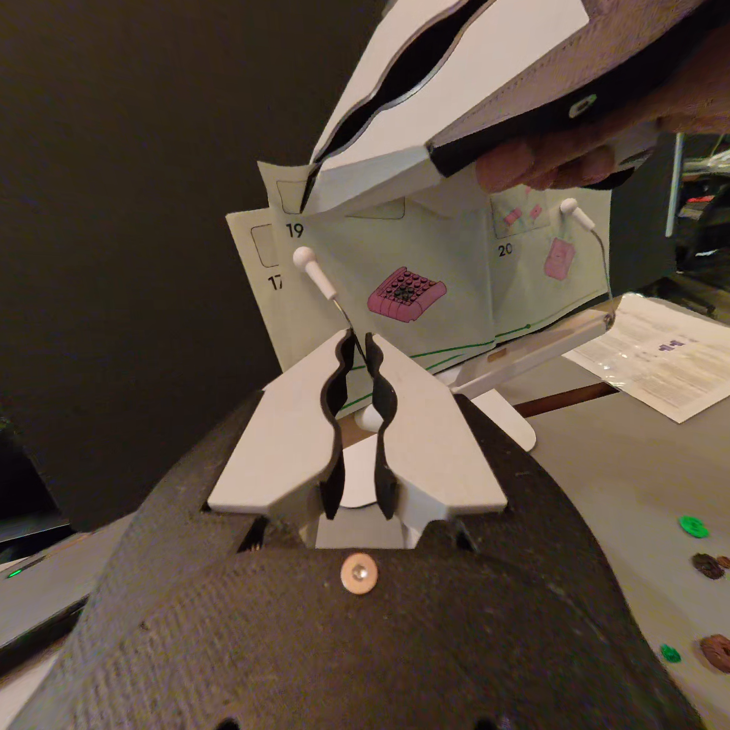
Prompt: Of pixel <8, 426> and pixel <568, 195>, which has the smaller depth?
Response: Pixel <568, 195>.

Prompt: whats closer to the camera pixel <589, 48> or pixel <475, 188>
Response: Pixel <589, 48>.

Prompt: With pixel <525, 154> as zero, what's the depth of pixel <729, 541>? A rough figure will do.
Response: 6 inches.

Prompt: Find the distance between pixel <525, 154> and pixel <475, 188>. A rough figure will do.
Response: 1 inch.

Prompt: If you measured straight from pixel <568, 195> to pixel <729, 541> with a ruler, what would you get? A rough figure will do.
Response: 12 inches.

